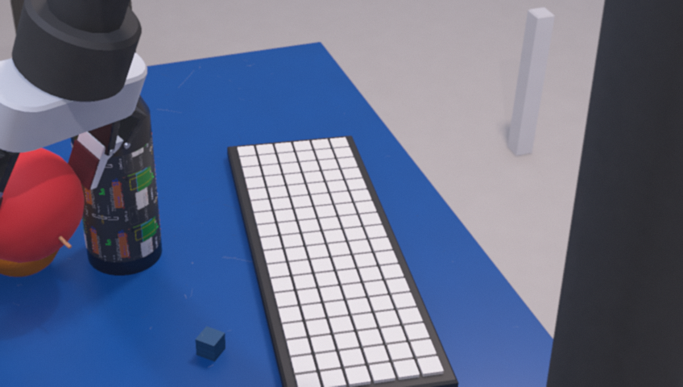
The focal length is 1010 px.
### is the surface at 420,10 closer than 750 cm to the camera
Yes

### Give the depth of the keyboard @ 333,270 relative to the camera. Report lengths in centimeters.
86.2

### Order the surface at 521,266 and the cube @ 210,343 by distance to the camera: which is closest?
cube @ 210,343

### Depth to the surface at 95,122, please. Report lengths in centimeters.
62.9

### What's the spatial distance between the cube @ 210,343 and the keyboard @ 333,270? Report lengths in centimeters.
13.3

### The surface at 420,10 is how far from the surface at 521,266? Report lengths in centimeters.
130.7

